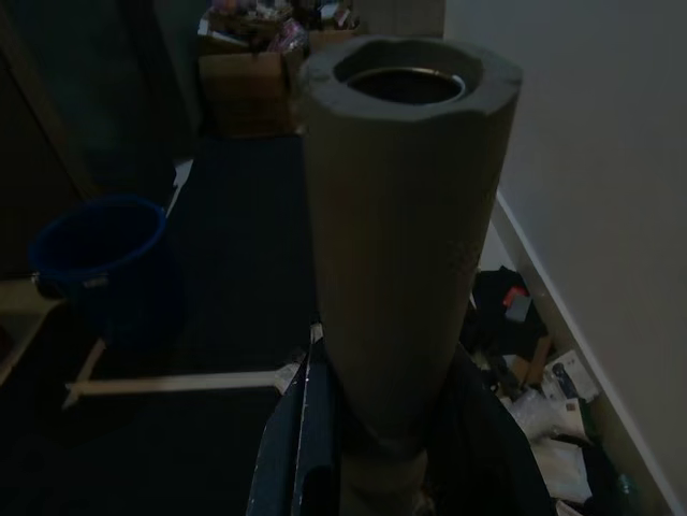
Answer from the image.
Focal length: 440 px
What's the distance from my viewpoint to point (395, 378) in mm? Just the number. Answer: 69
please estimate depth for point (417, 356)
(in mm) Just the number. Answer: 67
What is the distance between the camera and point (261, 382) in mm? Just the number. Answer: 912
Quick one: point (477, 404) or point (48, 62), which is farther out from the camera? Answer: point (48, 62)
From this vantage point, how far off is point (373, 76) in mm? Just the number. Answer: 68
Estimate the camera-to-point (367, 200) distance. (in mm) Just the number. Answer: 62
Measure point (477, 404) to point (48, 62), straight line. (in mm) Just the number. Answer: 1152
